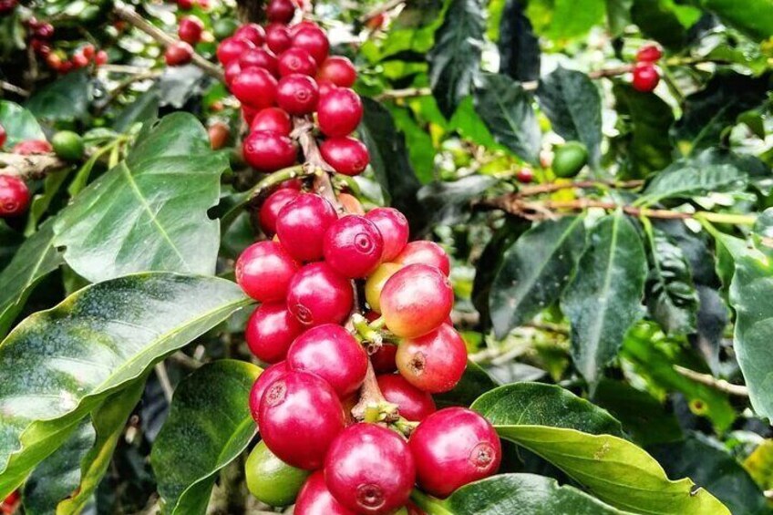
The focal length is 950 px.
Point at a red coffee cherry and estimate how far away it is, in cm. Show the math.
Location: (300, 418)
Endpoints: (296, 371), (303, 468)
Size in the image = sqrt((303 - 296)^2 + (468 - 371)^2) = 97 px
True size: about 1.5 cm
Depth = focal length * true size / size in the image = 950 * 1.5 / 97 = 14.7 cm
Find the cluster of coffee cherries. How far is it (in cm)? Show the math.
Location: (355, 363)
Endpoints: (295, 182), (391, 510)
Size in the image = sqrt((391 - 295)^2 + (510 - 182)^2) = 342 px
True size: about 5.7 cm
Depth = focal length * true size / size in the image = 950 * 5.7 / 342 = 15.8 cm
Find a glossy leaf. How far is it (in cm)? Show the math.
Location: (149, 208)
Endpoints: (77, 272), (211, 149)
Size in the image = sqrt((211 - 77)^2 + (272 - 149)^2) = 182 px
True size: about 3.7 cm
Depth = focal length * true size / size in the image = 950 * 3.7 / 182 = 19.3 cm
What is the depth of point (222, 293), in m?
0.181
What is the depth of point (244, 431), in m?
0.172
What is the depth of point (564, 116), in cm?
27.5
